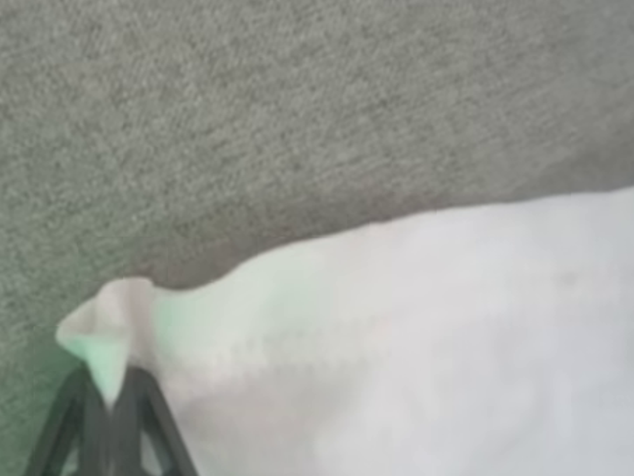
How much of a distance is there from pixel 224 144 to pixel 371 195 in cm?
2.8

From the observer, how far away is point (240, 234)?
0.112 meters

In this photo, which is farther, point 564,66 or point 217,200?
point 564,66

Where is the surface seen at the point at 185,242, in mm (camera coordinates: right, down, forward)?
(-20, 1, 107)

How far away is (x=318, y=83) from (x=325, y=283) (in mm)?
35

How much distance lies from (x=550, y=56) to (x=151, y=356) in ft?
0.321

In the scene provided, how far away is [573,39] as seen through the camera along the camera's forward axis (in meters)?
0.152

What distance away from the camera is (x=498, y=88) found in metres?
0.141

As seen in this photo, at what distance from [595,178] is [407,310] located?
53mm

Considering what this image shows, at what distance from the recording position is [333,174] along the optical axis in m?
0.122

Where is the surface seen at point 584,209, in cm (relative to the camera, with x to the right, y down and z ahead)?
(4.6, -0.5, 13.9)

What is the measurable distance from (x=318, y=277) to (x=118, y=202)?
3.4cm

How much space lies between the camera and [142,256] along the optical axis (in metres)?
0.104

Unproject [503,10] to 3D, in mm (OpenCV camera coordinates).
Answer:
(34, -43, 145)

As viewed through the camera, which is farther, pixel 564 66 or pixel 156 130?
pixel 564 66

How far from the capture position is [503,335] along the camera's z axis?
5.06 inches

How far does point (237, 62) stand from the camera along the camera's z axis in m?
0.116

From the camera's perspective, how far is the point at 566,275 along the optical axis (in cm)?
13.6

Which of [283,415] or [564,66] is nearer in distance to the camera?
[283,415]

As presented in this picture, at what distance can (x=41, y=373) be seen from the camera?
9.4 cm

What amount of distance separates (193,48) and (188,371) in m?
0.053
